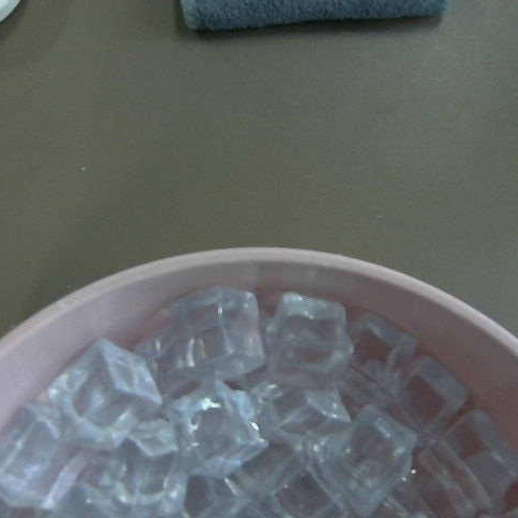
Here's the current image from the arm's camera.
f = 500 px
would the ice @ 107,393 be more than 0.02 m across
Yes.
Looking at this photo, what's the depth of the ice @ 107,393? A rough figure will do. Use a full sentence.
The ice @ 107,393 appears at a camera distance of 15 cm.
